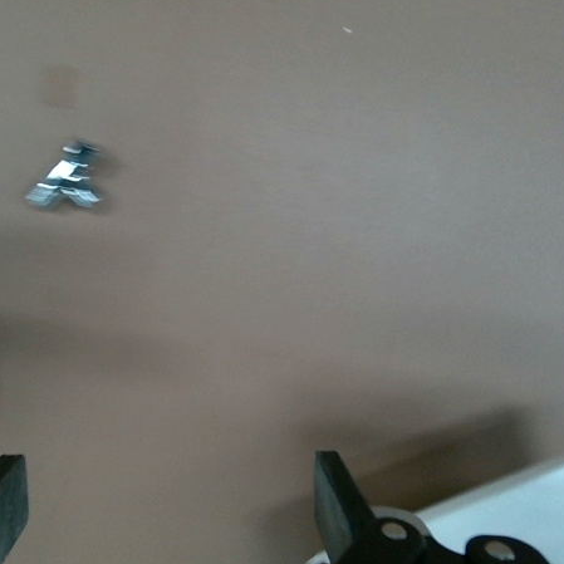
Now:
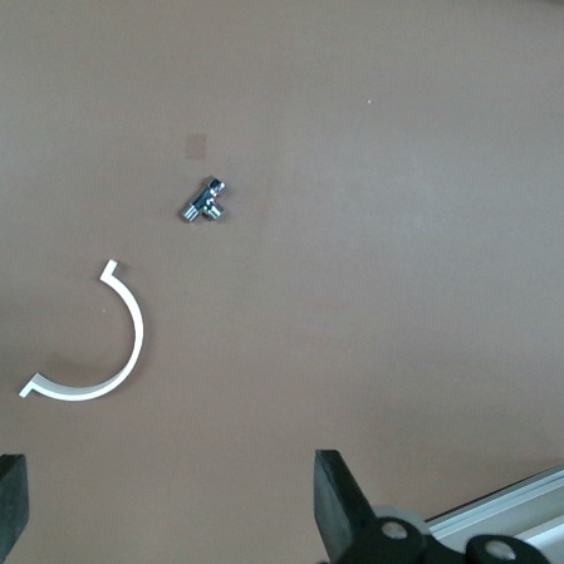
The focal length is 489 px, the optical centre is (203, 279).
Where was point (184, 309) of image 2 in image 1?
[38, 345]
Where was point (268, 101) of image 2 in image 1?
[179, 16]
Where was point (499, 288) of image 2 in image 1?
[522, 330]
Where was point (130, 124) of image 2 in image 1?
out of view
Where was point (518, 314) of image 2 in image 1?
[545, 370]
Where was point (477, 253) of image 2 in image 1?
[495, 277]
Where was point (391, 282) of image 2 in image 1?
[361, 315]
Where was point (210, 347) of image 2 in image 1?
[79, 403]
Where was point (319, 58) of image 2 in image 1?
out of view
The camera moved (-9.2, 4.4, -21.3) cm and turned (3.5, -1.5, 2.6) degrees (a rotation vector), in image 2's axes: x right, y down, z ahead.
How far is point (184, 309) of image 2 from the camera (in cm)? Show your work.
Match in image 1: (38, 345)
Lens distortion: small
Without the rotation = (38, 345) rotated by (-3.5, 1.5, -2.6) degrees = (54, 382)
Parallax in x = 54 - 184 = -130 px
Pixels from centre = 54 - 203 = -149 px
Depth = (focal length * move right - pixels from centre * move ahead) / parallax = (489 * (-9.2) - (-149) * (-21.3)) / (-130) = (-4498.8 - 3173.7) / (-130) = -7672.5 / (-130) = 59.0 cm
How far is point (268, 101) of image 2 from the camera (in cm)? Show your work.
Match in image 1: (179, 16)
Lens distortion: small
Without the rotation = (179, 16) rotated by (-3.5, 1.5, -2.6) degrees = (181, 55)
Parallax in x = 181 - 268 = -87 px
Pixels from centre = 181 - 203 = -22 px
Depth = (focal length * move right - pixels from centre * move ahead) / parallax = (489 * (-9.2) - (-22) * (-21.3)) / (-87) = (-4498.8 - 468.6) / (-87) = -4967.4 / (-87) = 57.1 cm
